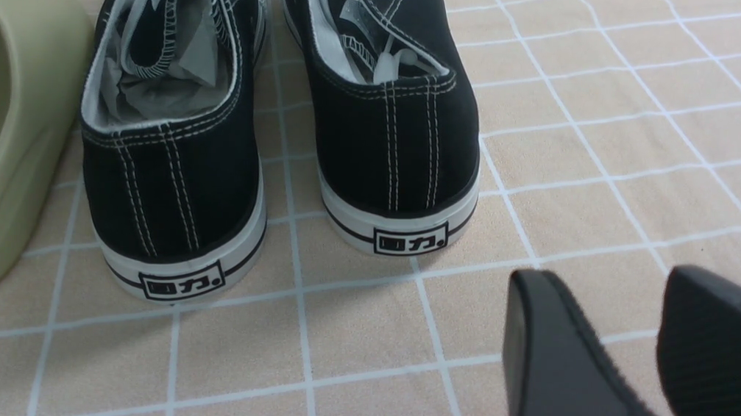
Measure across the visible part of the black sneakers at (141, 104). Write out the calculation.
Physical size ≈ 6.2 cm
Edges: (81, 105), (253, 104)
Apparent size = √((253 - 81)² + (105 - 104)²) = 172 px
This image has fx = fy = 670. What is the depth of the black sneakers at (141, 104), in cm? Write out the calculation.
Distance = focal length × physical size / apparent size = 670 × 6.2 / 172 = 24.2 cm
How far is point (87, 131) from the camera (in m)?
0.23
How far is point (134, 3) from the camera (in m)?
0.27
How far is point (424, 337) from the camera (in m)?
0.24
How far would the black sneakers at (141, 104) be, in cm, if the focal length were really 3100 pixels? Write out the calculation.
Distance = focal length × physical size / apparent size = 3100 × 6.2 / 172 = 111.7 cm
